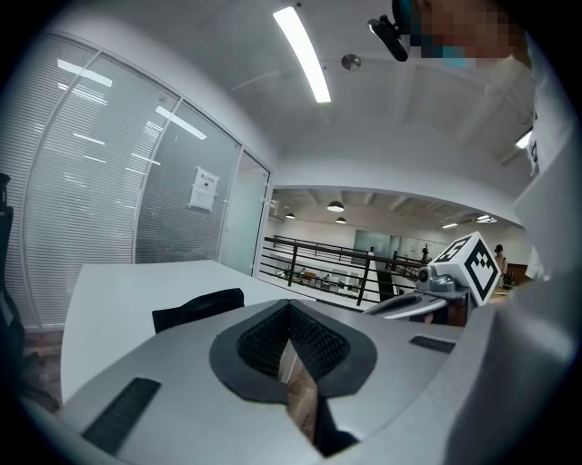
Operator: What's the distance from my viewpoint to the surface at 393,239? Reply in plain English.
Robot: The camera is 5.3 m from the surface at 393,239.
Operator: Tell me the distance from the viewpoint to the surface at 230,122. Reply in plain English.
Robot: 1.6 m from the camera.
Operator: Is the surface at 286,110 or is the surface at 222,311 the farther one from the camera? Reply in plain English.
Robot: The surface at 286,110, I'd say.
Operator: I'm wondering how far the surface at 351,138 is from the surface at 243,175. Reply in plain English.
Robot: About 2.2 m, straight-line.
